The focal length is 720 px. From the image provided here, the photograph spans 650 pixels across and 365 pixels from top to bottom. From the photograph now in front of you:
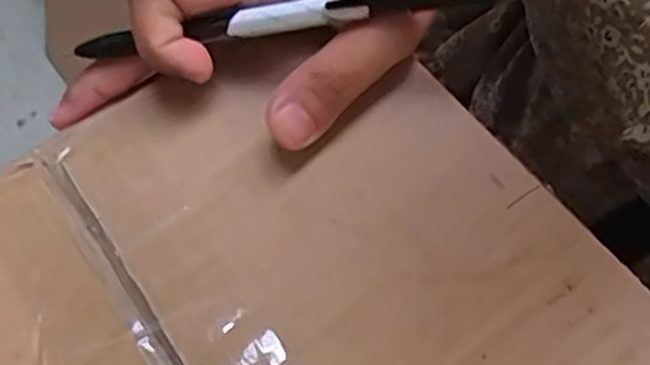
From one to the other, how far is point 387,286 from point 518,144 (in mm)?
170

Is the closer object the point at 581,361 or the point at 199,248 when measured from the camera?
the point at 581,361

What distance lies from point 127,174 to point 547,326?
0.136m

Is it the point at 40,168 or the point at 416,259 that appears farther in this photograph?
the point at 40,168

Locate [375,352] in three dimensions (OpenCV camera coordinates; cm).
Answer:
(1.4, 4.7, 20.2)

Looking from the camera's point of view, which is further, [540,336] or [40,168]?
[40,168]

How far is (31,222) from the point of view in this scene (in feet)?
0.760

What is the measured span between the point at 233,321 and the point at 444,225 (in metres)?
0.068

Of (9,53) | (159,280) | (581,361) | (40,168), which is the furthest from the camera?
(9,53)

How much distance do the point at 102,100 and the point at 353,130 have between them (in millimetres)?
87

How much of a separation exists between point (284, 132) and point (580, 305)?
0.099 metres

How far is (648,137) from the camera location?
0.749ft

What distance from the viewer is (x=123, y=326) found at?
212 mm

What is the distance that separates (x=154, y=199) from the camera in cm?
22.9

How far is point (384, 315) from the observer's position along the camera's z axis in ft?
0.677

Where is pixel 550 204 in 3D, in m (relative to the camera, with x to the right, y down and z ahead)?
(0.068, 0.007, 0.217)

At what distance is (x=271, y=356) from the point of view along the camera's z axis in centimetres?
20.3

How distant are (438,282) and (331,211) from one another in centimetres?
3.9

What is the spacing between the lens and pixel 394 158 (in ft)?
0.742

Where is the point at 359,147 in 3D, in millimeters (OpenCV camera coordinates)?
(11, -11, 230)

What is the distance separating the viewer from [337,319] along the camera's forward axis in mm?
207

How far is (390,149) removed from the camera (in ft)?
0.747

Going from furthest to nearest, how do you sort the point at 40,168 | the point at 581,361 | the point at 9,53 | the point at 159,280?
1. the point at 9,53
2. the point at 40,168
3. the point at 159,280
4. the point at 581,361
